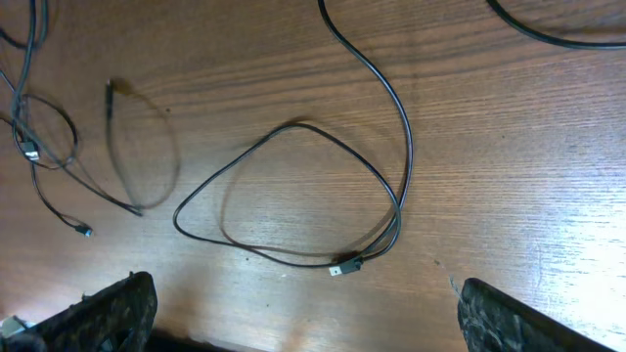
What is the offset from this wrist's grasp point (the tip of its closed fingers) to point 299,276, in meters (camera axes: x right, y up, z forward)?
(-0.010, -0.068, 0.228)

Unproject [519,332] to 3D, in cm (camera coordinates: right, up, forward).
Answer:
(4.6, -3.4, 6.9)

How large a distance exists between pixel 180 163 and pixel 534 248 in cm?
31.7

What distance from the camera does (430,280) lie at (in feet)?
0.866

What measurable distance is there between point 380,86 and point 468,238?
13.0 centimetres

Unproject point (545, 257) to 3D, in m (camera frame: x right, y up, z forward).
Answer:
(0.165, -0.058, 0.221)

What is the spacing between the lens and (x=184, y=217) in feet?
1.177

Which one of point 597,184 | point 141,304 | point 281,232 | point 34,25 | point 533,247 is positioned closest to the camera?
point 141,304

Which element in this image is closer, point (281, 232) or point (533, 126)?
point (533, 126)

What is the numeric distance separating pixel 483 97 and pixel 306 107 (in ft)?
0.403

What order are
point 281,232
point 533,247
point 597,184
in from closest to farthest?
point 597,184, point 533,247, point 281,232

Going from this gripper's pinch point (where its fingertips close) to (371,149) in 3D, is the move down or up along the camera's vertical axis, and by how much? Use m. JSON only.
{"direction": "up", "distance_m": 0.055}

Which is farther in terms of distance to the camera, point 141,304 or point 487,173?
point 487,173

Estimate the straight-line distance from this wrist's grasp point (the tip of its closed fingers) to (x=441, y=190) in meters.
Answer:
0.169

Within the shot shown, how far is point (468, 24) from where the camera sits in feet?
0.616

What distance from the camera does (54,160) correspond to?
420 mm

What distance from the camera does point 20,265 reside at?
606 mm

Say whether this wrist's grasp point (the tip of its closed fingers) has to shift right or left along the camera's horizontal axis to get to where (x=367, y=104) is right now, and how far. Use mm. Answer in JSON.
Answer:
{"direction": "right", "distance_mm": 41}

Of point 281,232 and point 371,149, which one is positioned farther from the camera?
point 281,232

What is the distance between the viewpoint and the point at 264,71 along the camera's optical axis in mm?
251

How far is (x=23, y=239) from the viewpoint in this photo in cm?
55.2

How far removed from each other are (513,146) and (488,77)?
4.7 cm

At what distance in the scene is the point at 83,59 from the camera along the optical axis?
326 mm

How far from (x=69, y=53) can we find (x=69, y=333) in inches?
14.74

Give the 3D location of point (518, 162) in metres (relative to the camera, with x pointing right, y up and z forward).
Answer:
(0.136, 0.008, 0.205)

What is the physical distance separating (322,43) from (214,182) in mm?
173

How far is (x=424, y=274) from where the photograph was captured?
26.4cm
